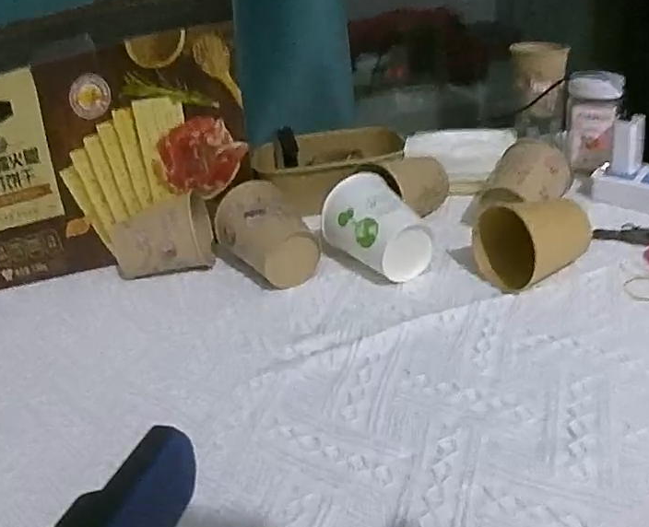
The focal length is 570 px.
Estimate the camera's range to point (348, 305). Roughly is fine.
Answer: 17 in
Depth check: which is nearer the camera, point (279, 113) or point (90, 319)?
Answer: point (90, 319)
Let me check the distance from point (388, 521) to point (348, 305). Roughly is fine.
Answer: 8 in
